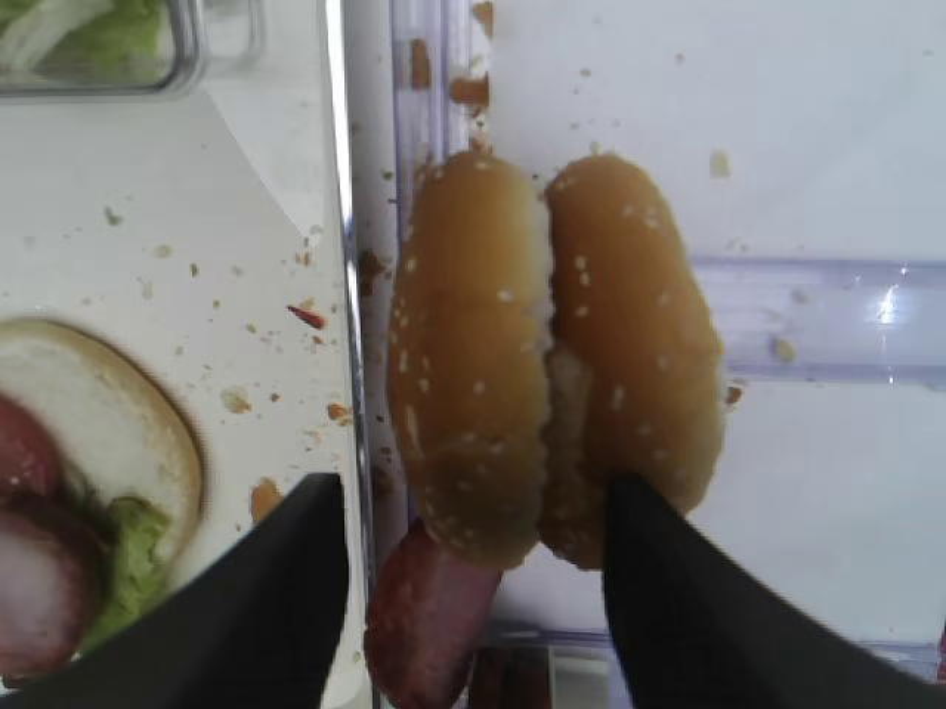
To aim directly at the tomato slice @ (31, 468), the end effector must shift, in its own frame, down.
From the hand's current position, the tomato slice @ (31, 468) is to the left.
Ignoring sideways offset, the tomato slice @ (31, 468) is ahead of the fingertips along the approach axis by 0.074 meters.
